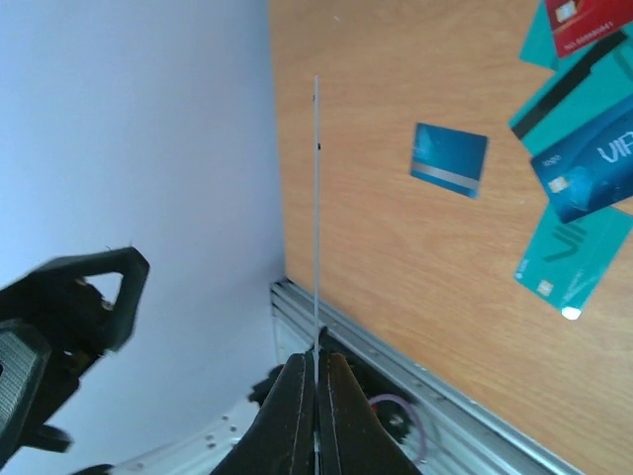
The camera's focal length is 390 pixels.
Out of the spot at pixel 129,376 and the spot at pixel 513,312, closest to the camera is the spot at pixel 513,312.
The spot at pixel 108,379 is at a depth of 67.2 centimeters.
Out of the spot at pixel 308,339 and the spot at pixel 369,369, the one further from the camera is the spot at pixel 308,339.
